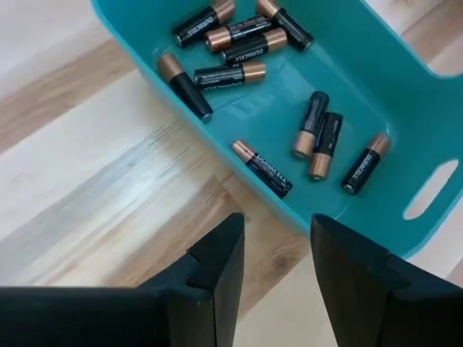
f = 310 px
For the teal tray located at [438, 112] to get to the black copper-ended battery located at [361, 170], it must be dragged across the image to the left.
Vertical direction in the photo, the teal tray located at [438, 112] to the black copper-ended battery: down.
